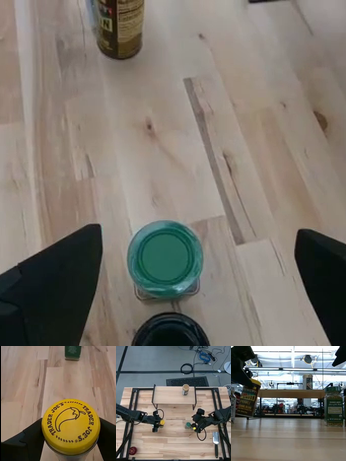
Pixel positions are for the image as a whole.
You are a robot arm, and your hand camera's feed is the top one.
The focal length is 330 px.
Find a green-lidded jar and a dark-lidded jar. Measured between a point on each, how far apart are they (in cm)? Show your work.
Green-lidded jar: pixel (164, 256), depth: about 19.3 cm
Dark-lidded jar: pixel (171, 343), depth: about 17.8 cm
Difference across the image: about 4.5 cm
Depth difference = 19.3 - 17.8 = 1.5 cm
Distance = sqrt(difference across the image^2 + depth difference^2) = sqrt(4.5^2 + 1.5^2) = 4.7 cm
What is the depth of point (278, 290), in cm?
29.1
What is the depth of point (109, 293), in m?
0.28
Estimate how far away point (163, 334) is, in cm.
18.0
